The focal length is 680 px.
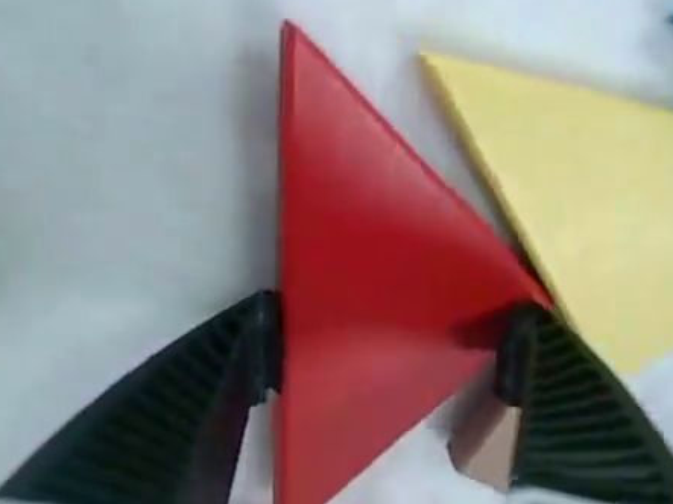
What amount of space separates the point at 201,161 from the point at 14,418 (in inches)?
2.44

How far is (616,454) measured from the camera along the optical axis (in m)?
0.088

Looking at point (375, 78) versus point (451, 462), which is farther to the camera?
point (451, 462)

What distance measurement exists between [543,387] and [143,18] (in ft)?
0.259

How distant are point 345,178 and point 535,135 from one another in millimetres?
30

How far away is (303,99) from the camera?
101 millimetres

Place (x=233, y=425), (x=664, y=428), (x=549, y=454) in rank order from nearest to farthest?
(x=549, y=454), (x=233, y=425), (x=664, y=428)

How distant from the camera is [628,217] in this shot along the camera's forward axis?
0.369 ft

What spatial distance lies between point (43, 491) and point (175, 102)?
0.057m

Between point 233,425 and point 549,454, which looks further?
point 233,425

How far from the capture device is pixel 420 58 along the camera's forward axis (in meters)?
0.103

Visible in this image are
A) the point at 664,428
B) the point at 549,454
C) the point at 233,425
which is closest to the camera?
the point at 549,454

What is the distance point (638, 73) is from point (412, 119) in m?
0.035

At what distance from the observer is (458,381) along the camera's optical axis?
12.3 cm

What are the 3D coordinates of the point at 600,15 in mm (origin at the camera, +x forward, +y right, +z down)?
(101, 39, -35)

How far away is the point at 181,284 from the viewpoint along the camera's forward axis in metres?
0.117

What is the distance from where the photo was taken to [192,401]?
0.098 meters

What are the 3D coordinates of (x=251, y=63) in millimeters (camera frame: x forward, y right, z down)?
(102, -13, -29)

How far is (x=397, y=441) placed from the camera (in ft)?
0.430

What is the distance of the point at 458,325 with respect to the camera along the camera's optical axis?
119mm

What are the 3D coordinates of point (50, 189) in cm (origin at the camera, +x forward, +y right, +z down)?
(10.9, -4.6, -1.0)
